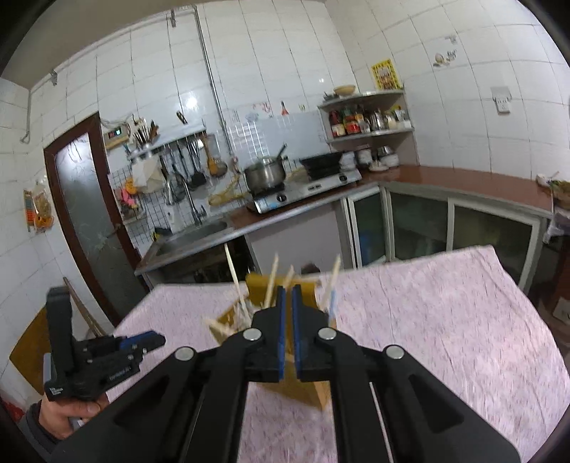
Q: When you look at this photo, can you tell me which of the two, the holder at (303, 388) or the steel pot at (265, 175), is positioned farther away from the camera that took it?
(A) the holder
(B) the steel pot
A: (B)
Q: From where the camera sits, does the L-shaped kitchen counter at (445, 178) lie nearer than the table at (428, 321)?
(A) No
(B) Yes
A: (A)
Q: From the camera, how far is the point at (148, 127)?
(A) 11.0 inches
(B) 23.0 inches
(C) 48.0 inches
(D) 5.3 inches
A: (C)
Q: Which is nearer to us in this shot, the point at (331, 121) or the point at (156, 88)?
(A) the point at (156, 88)
(B) the point at (331, 121)
A: (A)
Q: What is the distance between the steel pot at (265, 175) and the holder at (303, 388), measured point to point?
(A) 116.5 inches
(B) 73.1 inches
(C) 185.6 inches
(D) 45.9 inches
A: (D)
